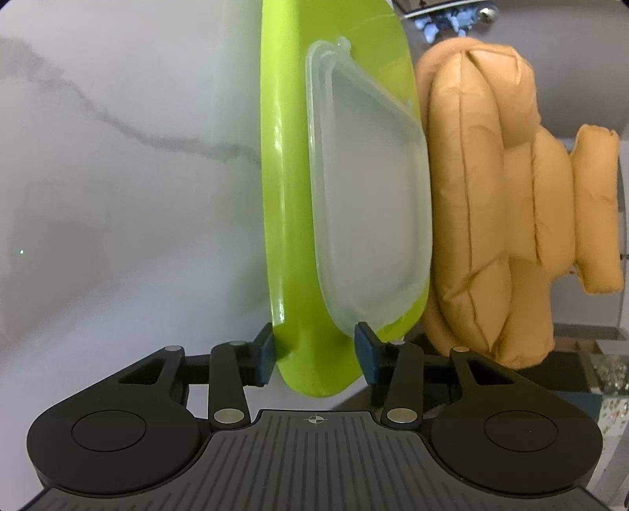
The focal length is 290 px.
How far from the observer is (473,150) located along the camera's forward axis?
429 mm

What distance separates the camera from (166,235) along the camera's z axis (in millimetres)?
122

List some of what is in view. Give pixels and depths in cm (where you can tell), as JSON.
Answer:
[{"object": "white marble table", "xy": [118, 196], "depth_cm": 10.2}, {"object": "translucent lid", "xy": [369, 196]}, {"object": "lime green box", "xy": [290, 235], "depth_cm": 13.7}, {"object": "tan padded chair", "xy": [490, 196], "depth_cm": 44.8}]

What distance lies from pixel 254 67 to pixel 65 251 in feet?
0.48

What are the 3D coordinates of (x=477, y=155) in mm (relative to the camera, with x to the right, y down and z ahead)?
(288, -182, 431)

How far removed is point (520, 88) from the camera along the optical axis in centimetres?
42.3

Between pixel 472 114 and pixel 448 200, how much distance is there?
0.17 meters

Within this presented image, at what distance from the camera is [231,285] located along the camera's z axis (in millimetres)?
153

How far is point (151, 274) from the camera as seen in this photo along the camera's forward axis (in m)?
0.12

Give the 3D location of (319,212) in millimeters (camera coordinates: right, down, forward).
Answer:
(3, -23, 139)

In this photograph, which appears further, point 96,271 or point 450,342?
point 450,342

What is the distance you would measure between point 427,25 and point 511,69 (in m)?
1.66

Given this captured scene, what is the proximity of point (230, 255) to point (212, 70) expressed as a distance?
0.10 meters

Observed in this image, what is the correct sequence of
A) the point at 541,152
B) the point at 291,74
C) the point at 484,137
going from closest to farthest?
the point at 291,74 < the point at 484,137 < the point at 541,152

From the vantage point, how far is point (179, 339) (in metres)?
0.13

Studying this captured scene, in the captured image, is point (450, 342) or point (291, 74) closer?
point (291, 74)

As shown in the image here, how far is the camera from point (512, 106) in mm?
472

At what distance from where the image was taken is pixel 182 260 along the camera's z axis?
0.13 m
